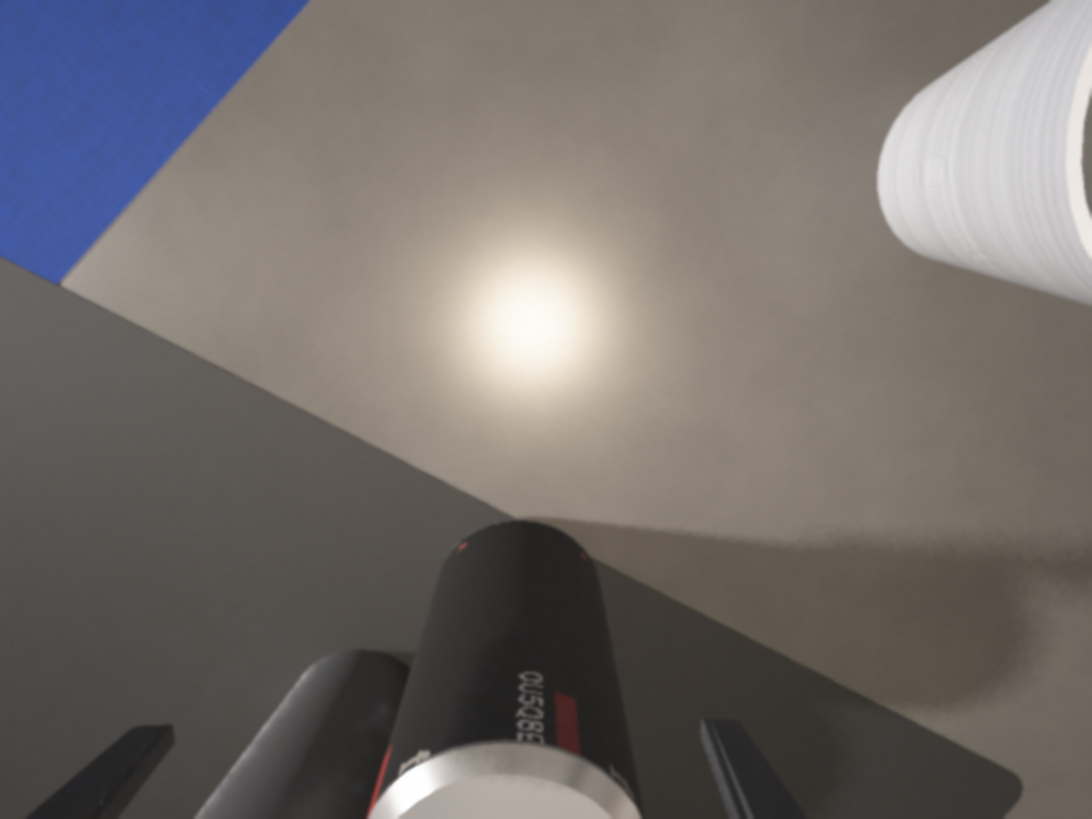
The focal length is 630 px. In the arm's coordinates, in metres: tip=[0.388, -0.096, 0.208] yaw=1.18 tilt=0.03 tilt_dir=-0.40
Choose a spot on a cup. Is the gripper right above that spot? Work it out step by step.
Cup: at (1004, 157)
Spot straight below the gripper: (487, 490)
Offset right in the image: about 0.128 m
Offset up in the image: about 0.112 m
Image right, in the arm's axes = (cos(yaw), sin(yaw)) = (cos(1.18), sin(1.18)) = (0.381, 0.925)
Image up, in the arm's axes = (-sin(yaw), cos(yaw)) = (-0.925, 0.381)
Move = offset right * image right + offset up * image up = 0.128 * (0.381, 0.925) + 0.112 * (-0.925, 0.381) = (-0.055, 0.161) m
Target = tip + move = (0.388, -0.096) + (-0.055, 0.161) = (0.333, 0.065) m
Length of the move = sqrt((-0.055)^2 + 0.161^2) = 0.170 m
Lined up (within 0.02 m)? 0.170 >= 0.02, so no
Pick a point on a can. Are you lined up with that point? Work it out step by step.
Can: at (512, 690)
Spot straight below the gripper: (487, 490)
Offset right in the image: about 0.013 m
Offset up in the image: about -0.011 m
Image right, in the arm's axes = (cos(yaw), sin(yaw)) = (cos(1.18), sin(1.18)) = (0.381, 0.925)
Image up, in the arm's axes = (-sin(yaw), cos(yaw)) = (-0.925, 0.381)
Move = offset right * image right + offset up * image up = 0.013 * (0.381, 0.925) + (-0.011) * (-0.925, 0.381) = (0.015, 0.008) m
Target = tip + move = (0.388, -0.096) + (0.015, 0.008) = (0.403, -0.088) m
Length of the move = sqrt(0.015^2 + 0.008^2) = 0.017 m
Lined up (within 0.02 m)? 0.017 < 0.02, so yes
